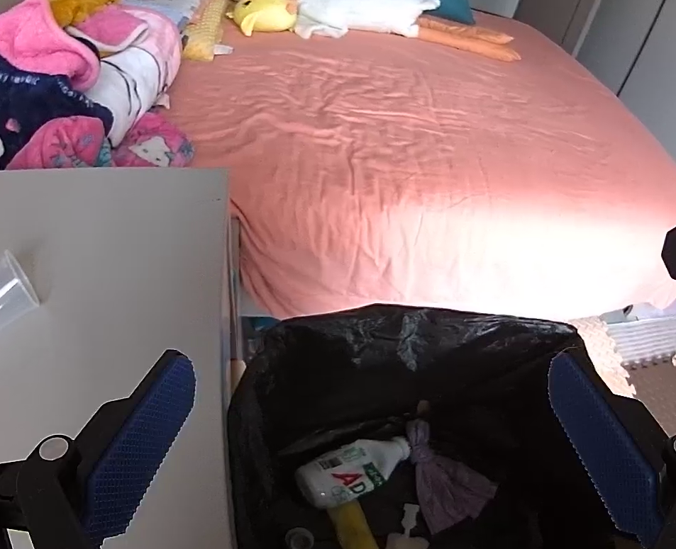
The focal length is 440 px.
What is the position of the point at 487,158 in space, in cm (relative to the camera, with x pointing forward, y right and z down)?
(94.4, 34.4, -26.7)

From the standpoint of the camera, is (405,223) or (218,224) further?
(405,223)

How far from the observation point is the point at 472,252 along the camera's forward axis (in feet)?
2.929

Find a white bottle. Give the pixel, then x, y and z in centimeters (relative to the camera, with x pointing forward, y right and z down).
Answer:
(352, 472), at (45.0, 1.2, 22.0)

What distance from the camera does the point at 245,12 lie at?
114.9cm

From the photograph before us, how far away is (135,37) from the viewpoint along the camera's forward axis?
2.092ft

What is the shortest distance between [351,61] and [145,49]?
649 mm

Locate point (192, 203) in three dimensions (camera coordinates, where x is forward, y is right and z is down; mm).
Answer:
(320, -112, -53)

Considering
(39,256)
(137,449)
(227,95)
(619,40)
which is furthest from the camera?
(619,40)

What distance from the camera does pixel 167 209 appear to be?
311 mm

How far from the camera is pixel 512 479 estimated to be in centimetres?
46.8

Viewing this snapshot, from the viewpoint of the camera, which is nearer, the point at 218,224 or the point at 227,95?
the point at 218,224

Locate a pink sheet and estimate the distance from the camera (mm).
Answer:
(408, 146), 922 mm

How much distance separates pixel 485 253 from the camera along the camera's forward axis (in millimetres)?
900

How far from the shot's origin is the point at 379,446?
0.482m

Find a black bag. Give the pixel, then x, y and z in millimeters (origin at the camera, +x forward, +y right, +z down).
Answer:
(301,351), at (377, -32, 67)

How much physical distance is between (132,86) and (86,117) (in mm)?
249

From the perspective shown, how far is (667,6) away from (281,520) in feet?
8.686

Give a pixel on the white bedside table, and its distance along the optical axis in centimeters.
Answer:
(111, 245), 28.2 centimeters

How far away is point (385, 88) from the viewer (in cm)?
107.8

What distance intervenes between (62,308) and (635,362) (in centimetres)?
150.5
